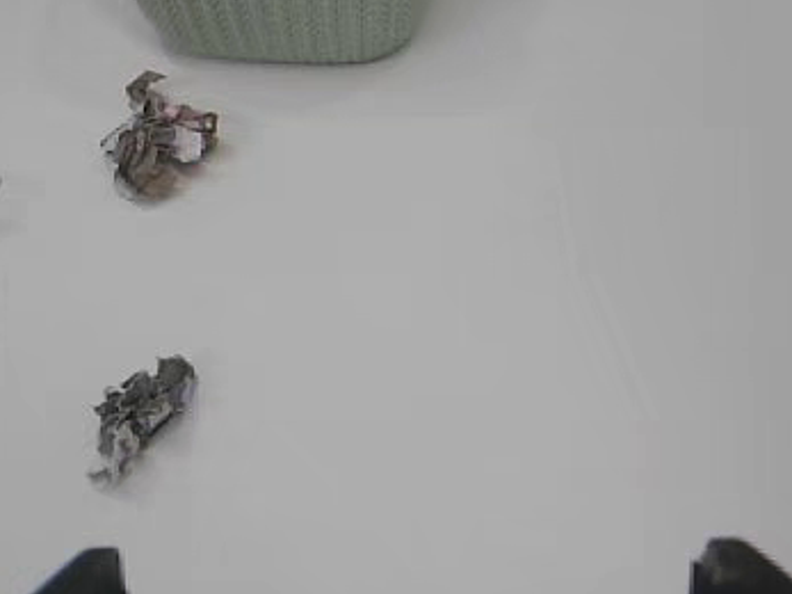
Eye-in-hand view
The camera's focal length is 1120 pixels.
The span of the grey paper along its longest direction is 4.7 centimetres.
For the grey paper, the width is 2.4 centimetres.
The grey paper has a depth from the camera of 38.5 centimetres.
